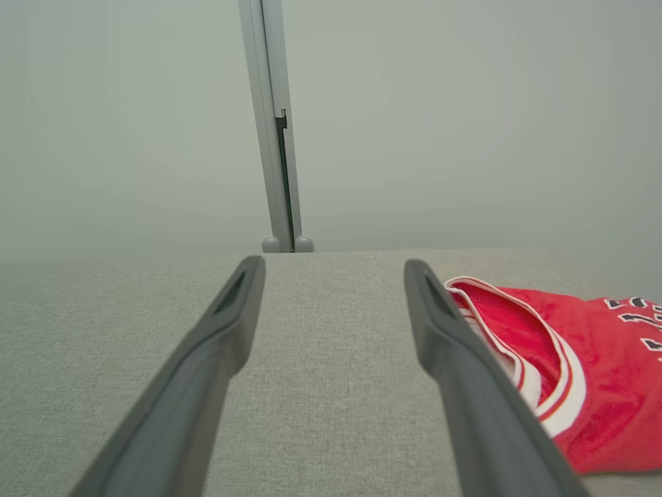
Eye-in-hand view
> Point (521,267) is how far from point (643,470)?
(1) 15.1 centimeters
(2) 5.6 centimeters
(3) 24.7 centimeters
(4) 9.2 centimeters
3
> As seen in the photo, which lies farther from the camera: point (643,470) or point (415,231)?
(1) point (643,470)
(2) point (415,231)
2
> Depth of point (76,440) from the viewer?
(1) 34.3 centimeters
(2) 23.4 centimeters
2
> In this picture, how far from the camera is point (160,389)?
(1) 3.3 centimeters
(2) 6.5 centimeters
2
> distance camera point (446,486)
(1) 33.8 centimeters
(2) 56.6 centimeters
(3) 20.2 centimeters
3
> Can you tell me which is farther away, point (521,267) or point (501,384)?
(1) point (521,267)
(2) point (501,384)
1
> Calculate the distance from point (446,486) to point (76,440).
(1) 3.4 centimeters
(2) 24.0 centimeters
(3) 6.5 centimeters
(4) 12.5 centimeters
2
